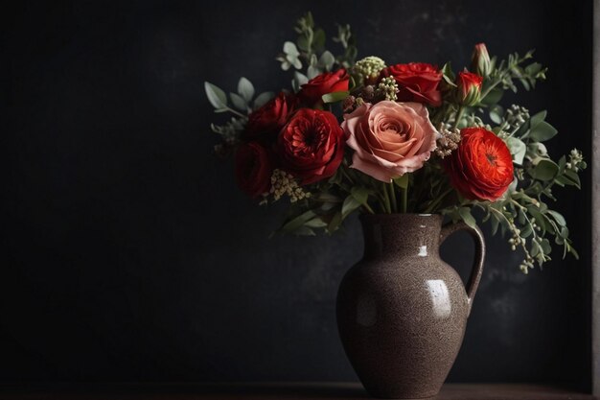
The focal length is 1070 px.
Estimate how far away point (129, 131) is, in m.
1.198
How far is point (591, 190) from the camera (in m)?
1.125
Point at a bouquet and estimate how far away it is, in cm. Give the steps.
Position in the image: (398, 142)
Edges: (208, 99), (579, 171)
Span in pixels = sqrt((579 - 208)^2 + (171 - 99)^2) = 378 px
True span: about 36.4 cm
Depth = focal length * true span / span in pixels = 1070 * 36.4 / 378 = 103.0 cm
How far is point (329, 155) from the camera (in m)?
0.970
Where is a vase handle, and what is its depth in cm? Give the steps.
Position in the image: (476, 261)
Edges: (461, 222), (468, 316)
Span in pixels = sqrt((468 - 461)^2 + (316 - 222)^2) = 94 px
True span: about 9.3 cm
Depth = focal length * true span / span in pixels = 1070 * 9.3 / 94 = 105.9 cm
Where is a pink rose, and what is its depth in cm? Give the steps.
Position in the image: (389, 138)
Edges: (346, 141), (436, 135)
Span in pixels = sqrt((436 - 346)^2 + (141 - 135)^2) = 90 px
True span: about 8.3 cm
Depth = focal length * true span / span in pixels = 1070 * 8.3 / 90 = 98.7 cm
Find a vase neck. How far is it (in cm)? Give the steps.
Position in the image: (401, 234)
Edges: (364, 236), (439, 233)
Span in pixels = sqrt((439 - 364)^2 + (236 - 233)^2) = 75 px
True span: about 7.2 cm
Depth = focal length * true span / span in pixels = 1070 * 7.2 / 75 = 102.7 cm
